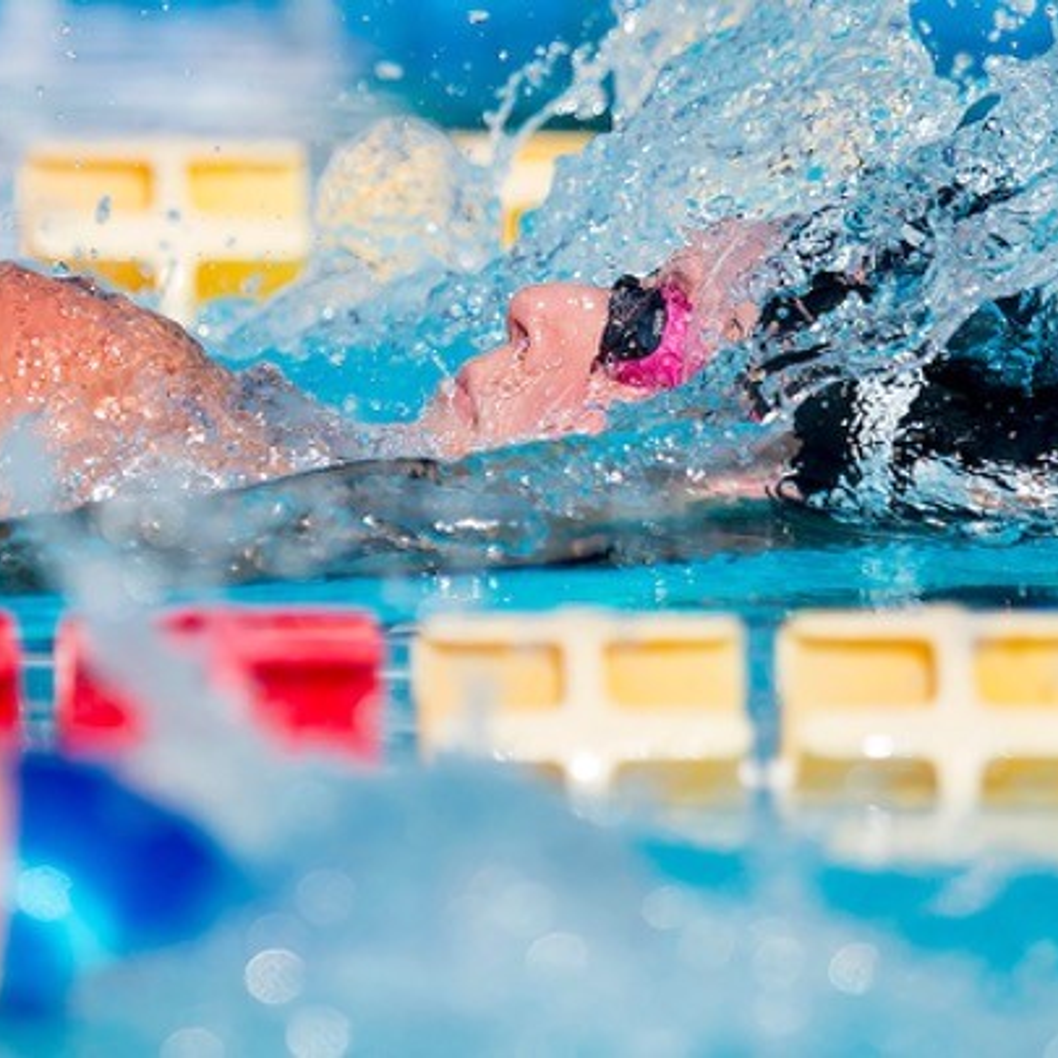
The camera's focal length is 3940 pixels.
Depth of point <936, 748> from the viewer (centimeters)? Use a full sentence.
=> In camera coordinates, point <936, 748> has a depth of 167.1 cm.
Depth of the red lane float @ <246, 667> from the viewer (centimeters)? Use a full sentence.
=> In camera coordinates, the red lane float @ <246, 667> has a depth of 170.6 cm.
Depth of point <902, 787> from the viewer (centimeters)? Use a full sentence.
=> In camera coordinates, point <902, 787> has a depth of 166.0 cm.
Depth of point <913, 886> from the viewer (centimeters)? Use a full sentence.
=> In camera coordinates, point <913, 886> has a depth of 151.5 cm.
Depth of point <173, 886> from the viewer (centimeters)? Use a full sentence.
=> In camera coordinates, point <173, 886> has a depth of 137.7 cm.
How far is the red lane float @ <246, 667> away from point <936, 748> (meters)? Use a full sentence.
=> Point <936, 748> lies at a distance from the red lane float @ <246, 667> of about 0.297 m.
